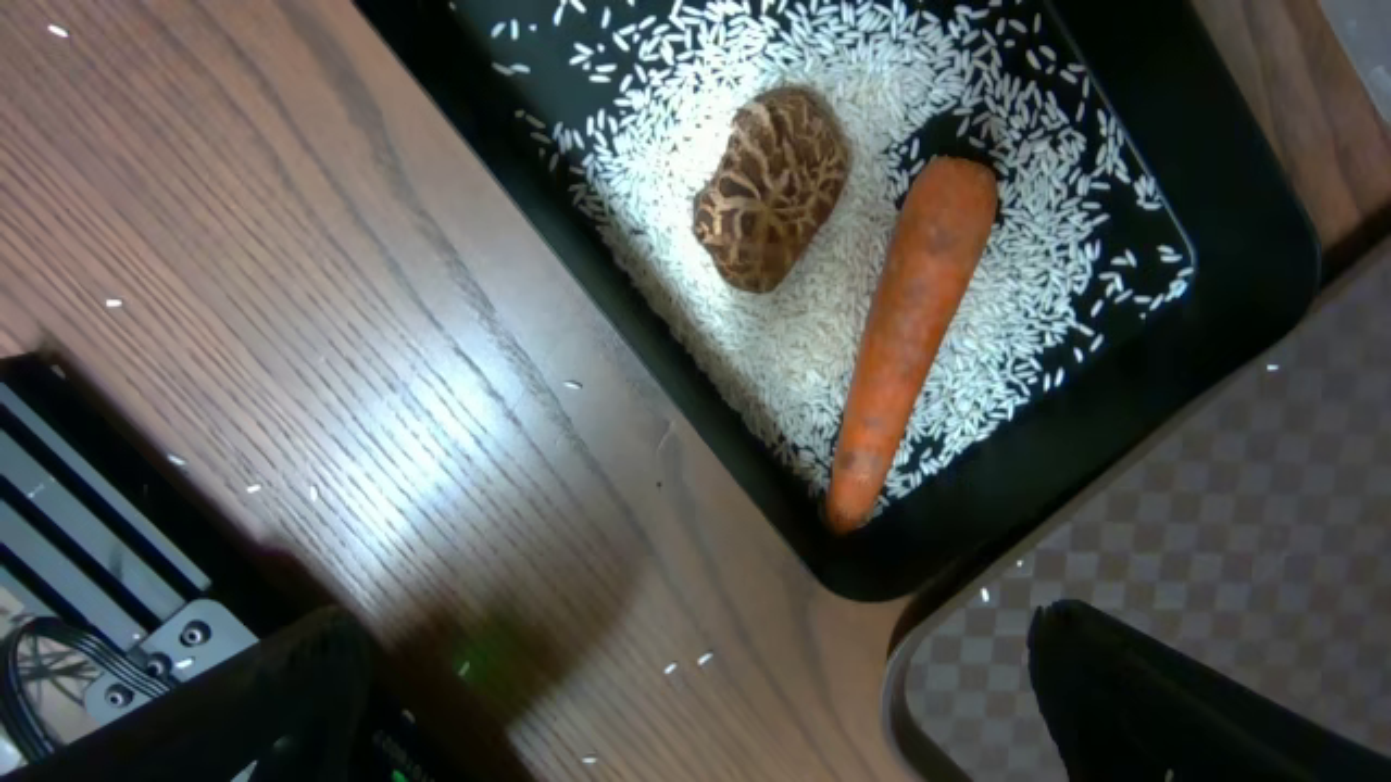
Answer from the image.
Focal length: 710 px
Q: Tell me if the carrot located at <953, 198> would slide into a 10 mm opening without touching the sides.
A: No.
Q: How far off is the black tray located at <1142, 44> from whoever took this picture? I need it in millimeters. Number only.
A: 218
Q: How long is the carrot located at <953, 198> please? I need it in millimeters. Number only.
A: 135
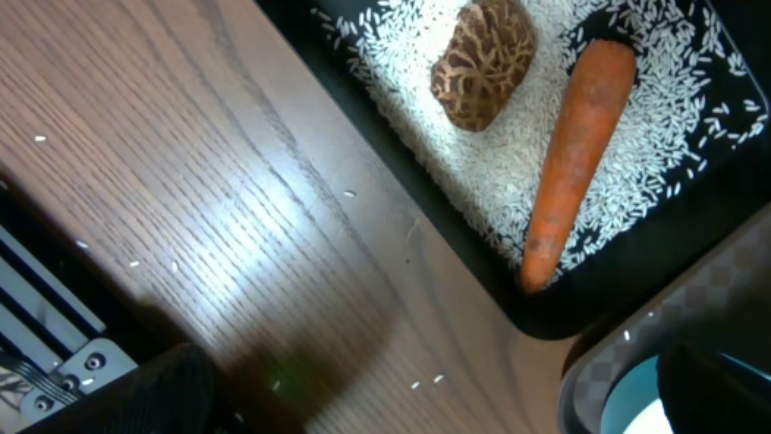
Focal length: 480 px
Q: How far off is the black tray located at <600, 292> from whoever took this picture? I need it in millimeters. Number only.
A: 262
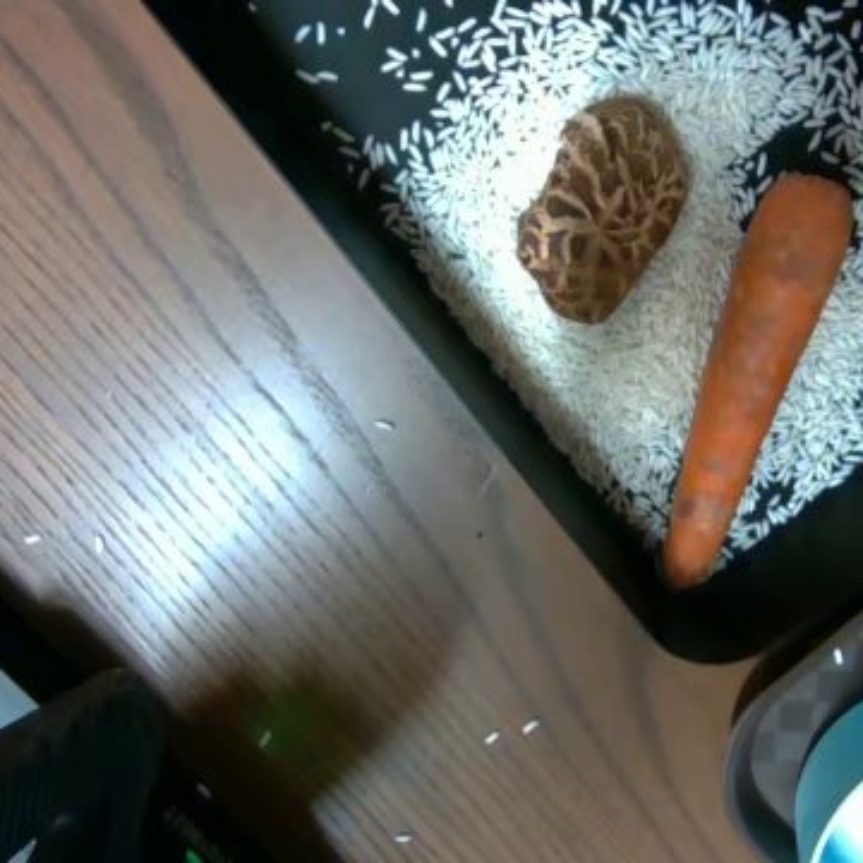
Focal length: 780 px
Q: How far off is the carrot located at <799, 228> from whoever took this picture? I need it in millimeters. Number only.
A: 221
